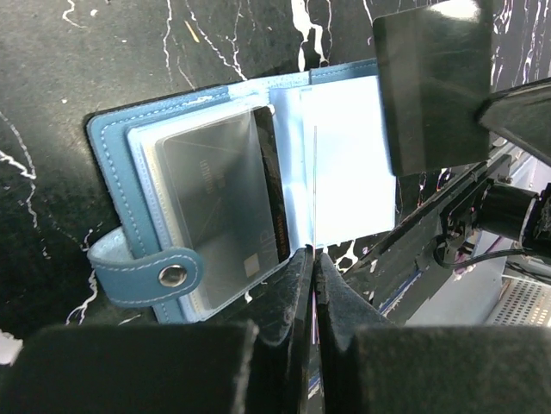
Find: distance between gripper tips and the blue card holder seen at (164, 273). Answer in cm.
About 5.6 cm.
